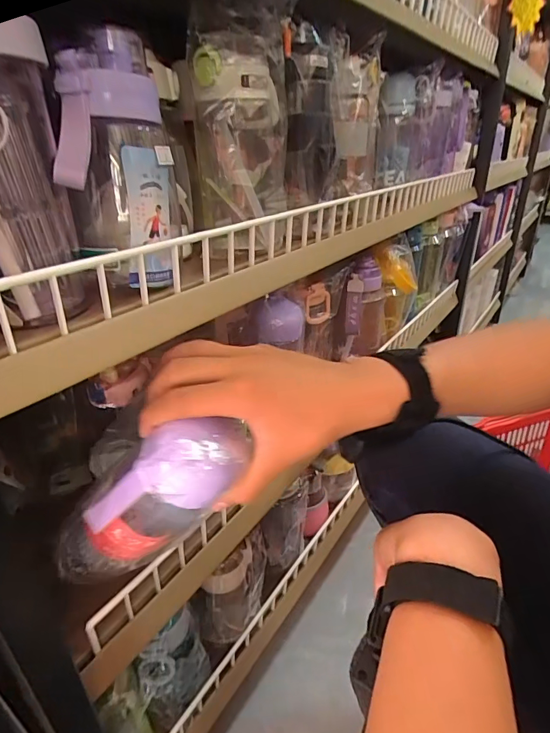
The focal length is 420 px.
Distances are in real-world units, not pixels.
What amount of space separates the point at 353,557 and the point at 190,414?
75.8cm

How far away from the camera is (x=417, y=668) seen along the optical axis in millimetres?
187

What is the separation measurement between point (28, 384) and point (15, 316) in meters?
0.05

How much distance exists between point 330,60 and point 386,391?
1.273ft

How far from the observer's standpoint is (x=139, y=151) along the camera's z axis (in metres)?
0.29

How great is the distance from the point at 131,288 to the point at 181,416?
11.3 centimetres

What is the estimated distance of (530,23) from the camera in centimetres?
95.8

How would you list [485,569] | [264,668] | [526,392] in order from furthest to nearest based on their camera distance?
[264,668], [526,392], [485,569]

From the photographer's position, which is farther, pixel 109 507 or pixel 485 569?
pixel 109 507

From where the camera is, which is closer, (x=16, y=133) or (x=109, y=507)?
(x=16, y=133)

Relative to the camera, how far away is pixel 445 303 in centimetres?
111.9

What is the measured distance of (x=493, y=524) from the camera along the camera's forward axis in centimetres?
42.1

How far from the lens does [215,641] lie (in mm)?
595

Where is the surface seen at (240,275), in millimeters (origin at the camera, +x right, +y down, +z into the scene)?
(-32, -84, 389)

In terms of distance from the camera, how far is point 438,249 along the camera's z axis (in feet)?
3.26

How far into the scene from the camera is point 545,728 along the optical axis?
303 millimetres

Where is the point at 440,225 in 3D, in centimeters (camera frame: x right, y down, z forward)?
(38.6, -33.1, 98.5)

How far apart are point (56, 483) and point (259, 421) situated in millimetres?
346

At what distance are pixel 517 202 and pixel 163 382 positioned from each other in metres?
2.04

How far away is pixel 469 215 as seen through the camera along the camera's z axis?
3.492 feet

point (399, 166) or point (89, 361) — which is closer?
point (89, 361)

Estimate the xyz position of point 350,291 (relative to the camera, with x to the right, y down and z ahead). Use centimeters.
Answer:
(13.1, -13.0, 72.8)

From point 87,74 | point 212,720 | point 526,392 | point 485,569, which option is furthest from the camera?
point 212,720
